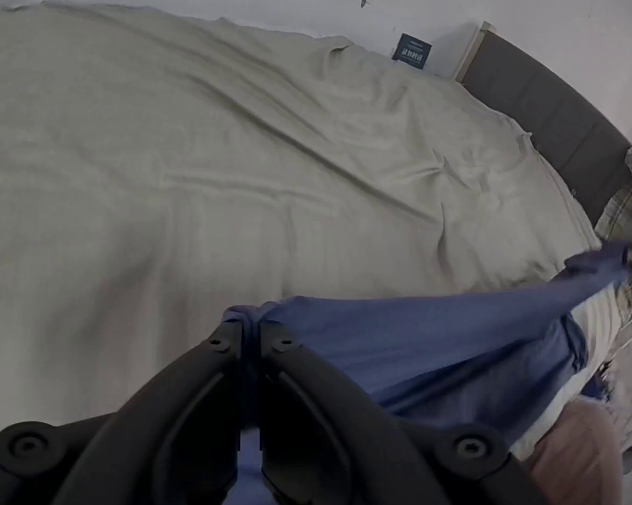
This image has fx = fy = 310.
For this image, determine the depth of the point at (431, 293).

It's roughly 34 centimeters from the lens.

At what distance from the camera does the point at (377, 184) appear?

Around 40 centimeters.

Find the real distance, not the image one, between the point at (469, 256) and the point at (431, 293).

12 centimeters or so.

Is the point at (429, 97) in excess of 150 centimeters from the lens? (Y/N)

N

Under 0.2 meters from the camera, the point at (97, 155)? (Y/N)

N

